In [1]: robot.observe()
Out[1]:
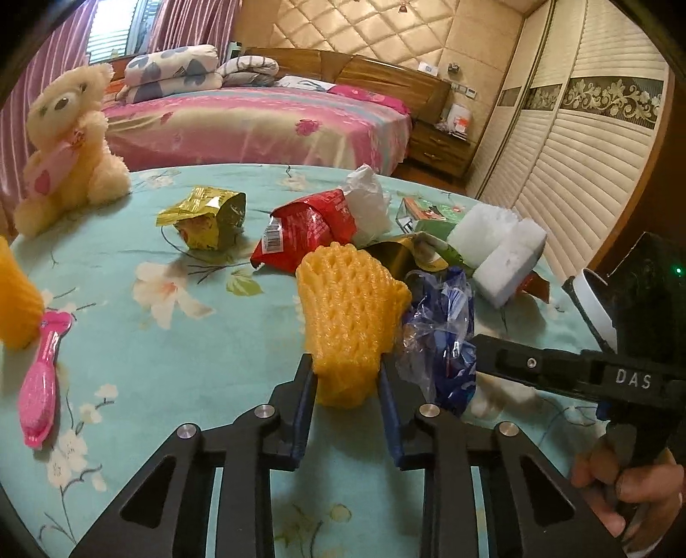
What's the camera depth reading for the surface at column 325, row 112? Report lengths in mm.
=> 696 millimeters.
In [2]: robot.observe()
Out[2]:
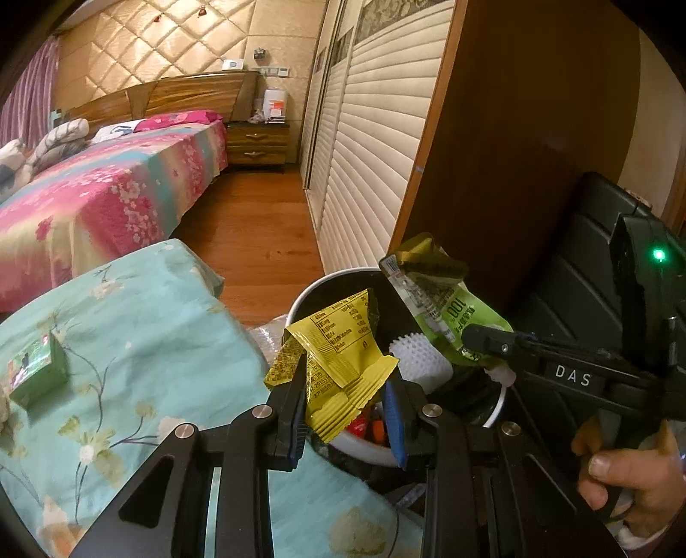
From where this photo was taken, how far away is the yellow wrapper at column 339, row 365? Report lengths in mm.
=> Estimated at 103 millimeters.
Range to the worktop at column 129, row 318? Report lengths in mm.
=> The depth is 200 millimeters.
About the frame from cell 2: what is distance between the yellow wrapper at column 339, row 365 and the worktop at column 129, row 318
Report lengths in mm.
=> Estimated: 233 millimeters.
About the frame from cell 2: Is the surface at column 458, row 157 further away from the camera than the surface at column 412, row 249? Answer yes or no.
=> Yes
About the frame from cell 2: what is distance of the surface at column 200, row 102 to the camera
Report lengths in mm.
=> Looks like 1464 millimeters.
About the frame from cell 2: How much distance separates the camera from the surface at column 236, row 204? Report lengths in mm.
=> That's 1428 millimeters.
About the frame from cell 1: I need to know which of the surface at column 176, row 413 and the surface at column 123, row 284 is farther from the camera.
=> The surface at column 123, row 284 lies farther out.
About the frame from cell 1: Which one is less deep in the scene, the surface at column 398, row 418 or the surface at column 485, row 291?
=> Going with the surface at column 398, row 418.
